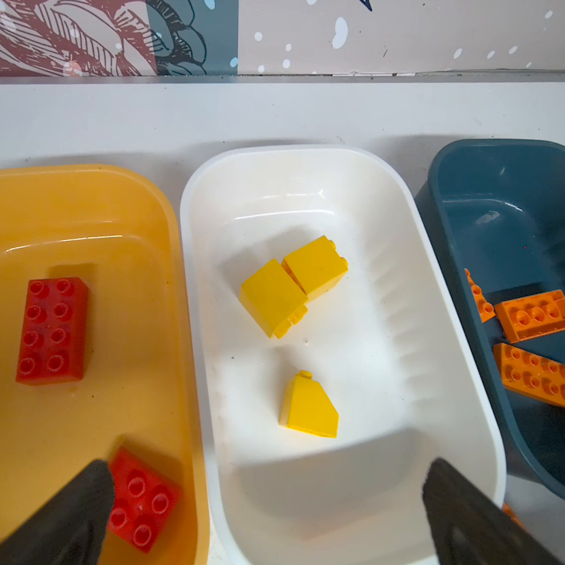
[request] Suppose a toy car drives from the orange lego at (543, 380) straight to the photo's left side. Does it have to cross the middle of the photo?
[reply] yes
[request] Dragging a cursor across the photo from the left edge to the right edge, which would it pass first, the yellow lego at (308, 412) or the orange lego at (543, 380)?
[reply] the yellow lego
[request] Would taping a card over the right half of the image leave the dark teal container at (523, 216) mostly uncovered?
[reply] no
